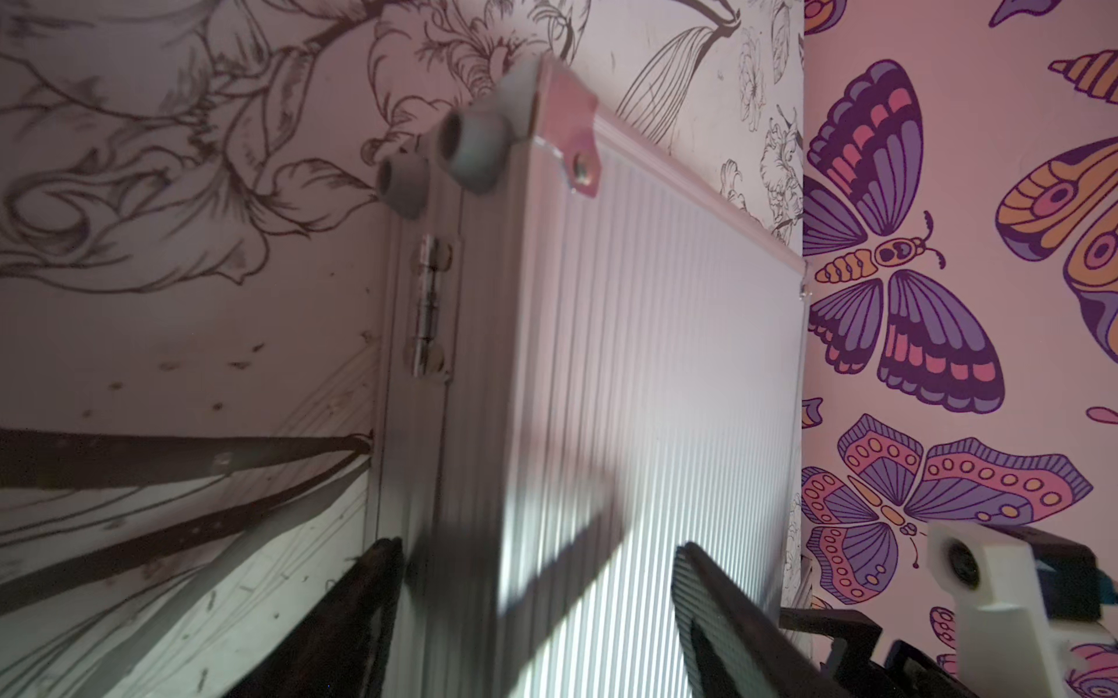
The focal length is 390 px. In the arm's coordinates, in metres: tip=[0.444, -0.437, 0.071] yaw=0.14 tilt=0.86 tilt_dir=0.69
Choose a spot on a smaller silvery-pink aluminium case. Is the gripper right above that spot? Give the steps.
Smaller silvery-pink aluminium case: pixel (595, 313)
Spot straight below the gripper: (541, 562)
Gap right in the image ~ 0.003 m
Gap up in the image ~ 0.056 m
Image right, in the arm's axes = (cos(yaw), sin(yaw)) = (cos(0.14), sin(0.14)) = (0.990, 0.140)
Image up, in the arm's axes = (-sin(yaw), cos(yaw)) = (-0.140, 0.990)
Move = gap right * image right + gap up * image up = 0.003 * (0.990, 0.140) + 0.056 * (-0.140, 0.990) = (-0.005, 0.056) m
Goal = tip + move = (0.444, -0.437) + (-0.005, 0.056) = (0.439, -0.381) m
Distance to move = sqrt((-0.005)**2 + 0.056**2) = 0.056 m
Lined up (within 0.02 m)? 0.056 >= 0.02, so no
